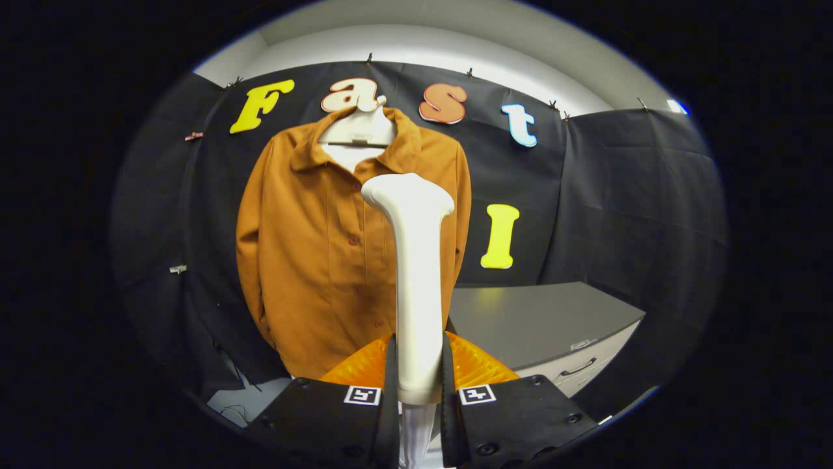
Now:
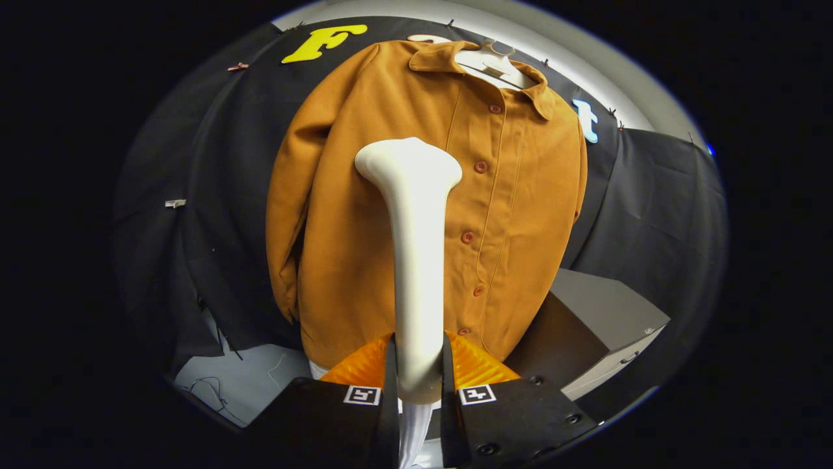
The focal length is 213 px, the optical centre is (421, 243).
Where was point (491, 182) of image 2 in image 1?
[362, 250]
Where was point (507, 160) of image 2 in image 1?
[374, 229]
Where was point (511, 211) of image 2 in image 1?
[387, 265]
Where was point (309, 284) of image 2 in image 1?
[276, 328]
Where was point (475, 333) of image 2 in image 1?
hidden
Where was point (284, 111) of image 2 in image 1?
[244, 187]
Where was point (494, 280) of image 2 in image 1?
[393, 316]
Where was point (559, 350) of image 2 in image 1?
hidden
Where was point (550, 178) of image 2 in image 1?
hidden
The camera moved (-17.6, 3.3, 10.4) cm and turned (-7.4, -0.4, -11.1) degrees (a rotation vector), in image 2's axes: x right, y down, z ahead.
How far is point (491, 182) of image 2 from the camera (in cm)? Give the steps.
Same point in image 1: (362, 250)
Lens distortion: too large to triangulate
Depth ≈ 24.2 cm
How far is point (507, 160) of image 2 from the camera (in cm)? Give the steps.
Same point in image 1: (374, 229)
Lens distortion: too large to triangulate
Depth ≈ 23.7 cm
